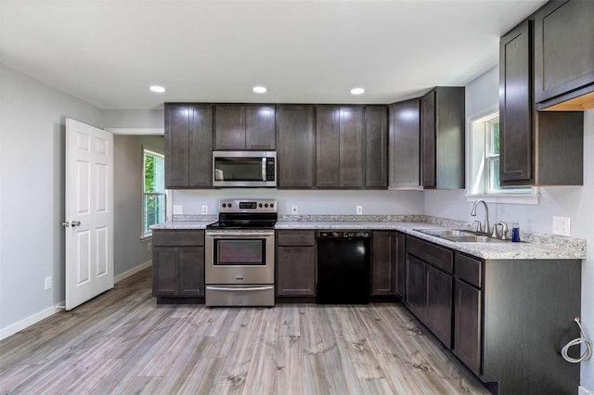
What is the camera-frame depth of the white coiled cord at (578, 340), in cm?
168.8
